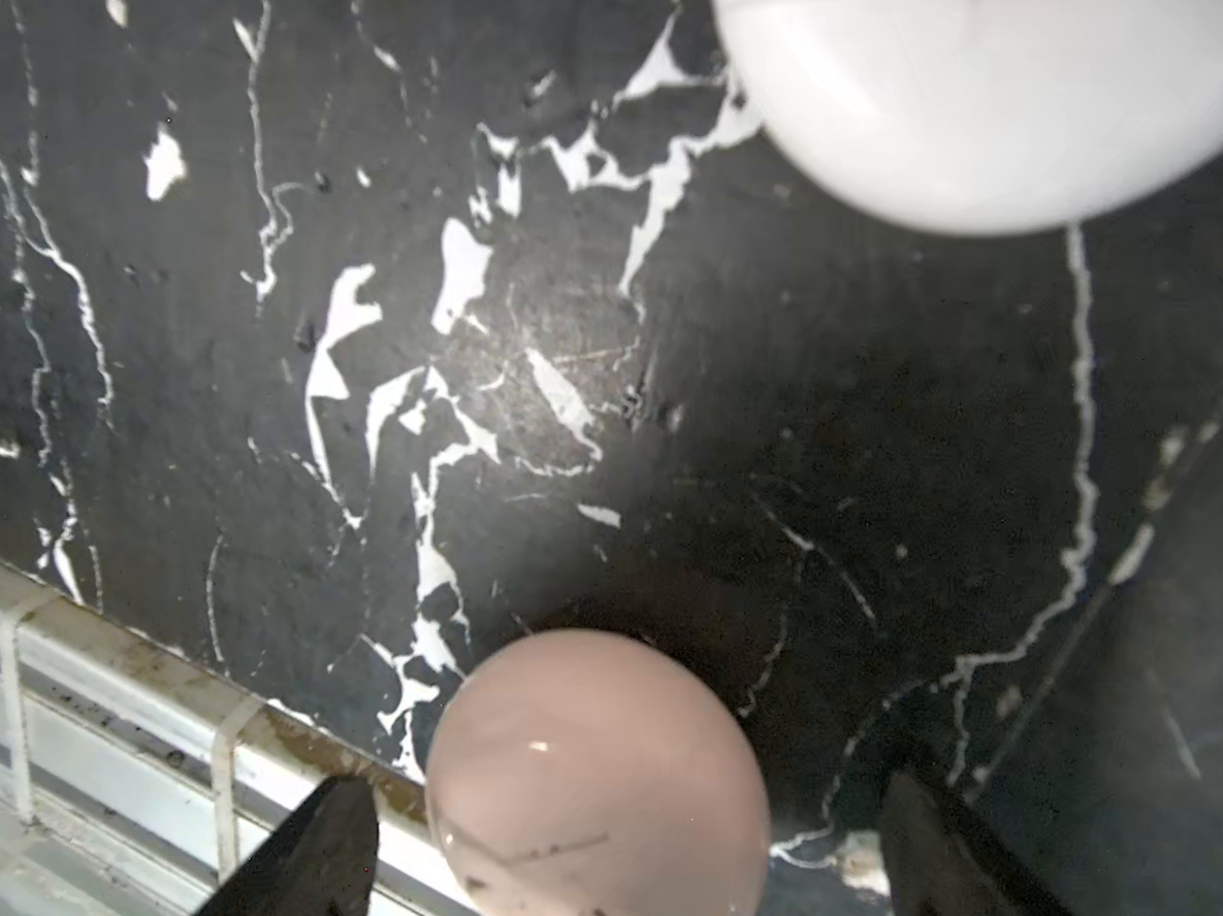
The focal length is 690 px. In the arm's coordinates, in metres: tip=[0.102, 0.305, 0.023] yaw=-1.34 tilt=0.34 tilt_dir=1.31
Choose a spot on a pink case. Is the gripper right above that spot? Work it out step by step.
Pink case: at (598, 802)
Going straight down, the gripper lands at: (634, 807)
Offset right in the image ~ -0.003 m
Offset up in the image ~ 0.007 m
Image right, in the arm's axes = (cos(yaw), sin(yaw)) = (cos(-1.34), sin(-1.34)) = (0.229, -0.973)
Image up, in the arm's axes = (-sin(yaw), cos(yaw)) = (0.973, 0.229)
Move = offset right * image right + offset up * image up = -0.003 * (0.229, -0.973) + 0.007 * (0.973, 0.229) = (0.006, 0.005) m
New position = tip + move = (0.102, 0.305) + (0.006, 0.005) = (0.108, 0.310) m
Distance to move = sqrt(0.006**2 + 0.005**2) = 0.008 m
Lined up (within 0.02 m)? 0.008 < 0.02, so yes
